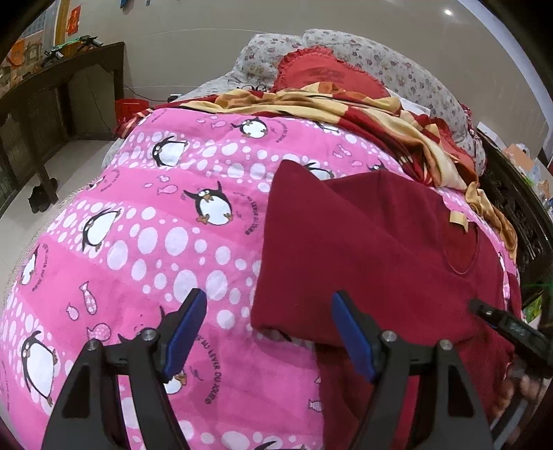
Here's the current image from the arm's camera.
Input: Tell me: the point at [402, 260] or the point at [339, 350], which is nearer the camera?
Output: the point at [339, 350]
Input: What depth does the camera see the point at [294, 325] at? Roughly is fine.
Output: 134 mm
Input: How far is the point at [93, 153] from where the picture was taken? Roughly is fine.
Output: 1062 mm
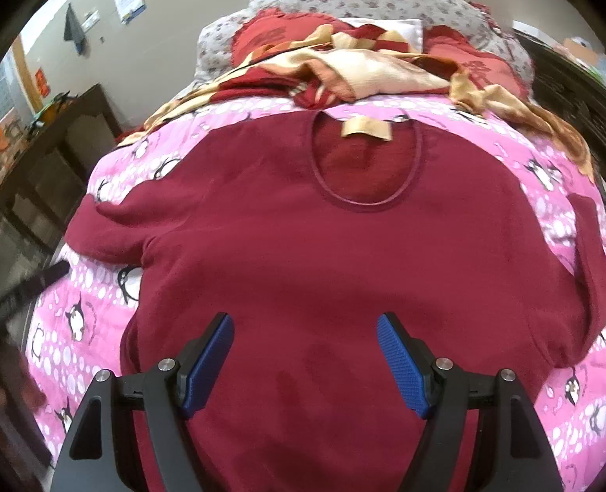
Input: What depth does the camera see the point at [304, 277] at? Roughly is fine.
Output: 170 mm
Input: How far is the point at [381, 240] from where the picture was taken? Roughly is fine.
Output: 176 mm
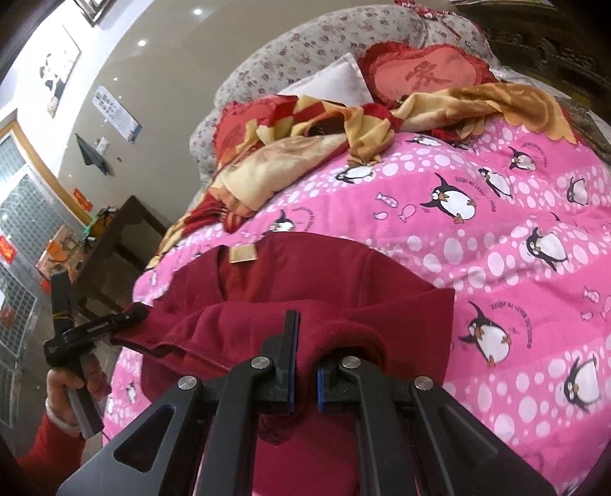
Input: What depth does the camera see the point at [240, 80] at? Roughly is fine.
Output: 688 mm
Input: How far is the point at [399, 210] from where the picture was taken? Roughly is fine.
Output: 217 mm
